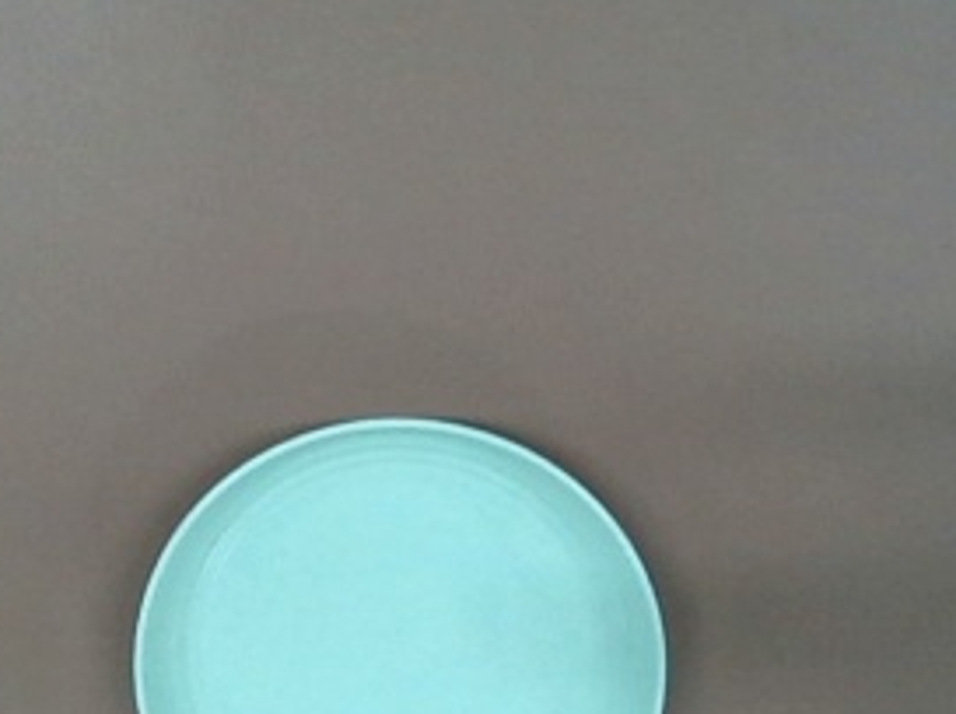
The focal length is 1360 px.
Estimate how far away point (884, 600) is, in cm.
51.7
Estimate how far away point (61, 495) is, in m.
0.52
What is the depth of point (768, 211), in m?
0.49
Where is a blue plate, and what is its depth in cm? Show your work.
Pixel: (397, 628)
Opposite edges: (138, 668), (663, 668)
Apparent size = 663 - 138 = 525 px
Real size ≈ 19.7 cm
Distance = focal length * real size / apparent size = 1360 * 19.7 / 525 = 51.0 cm
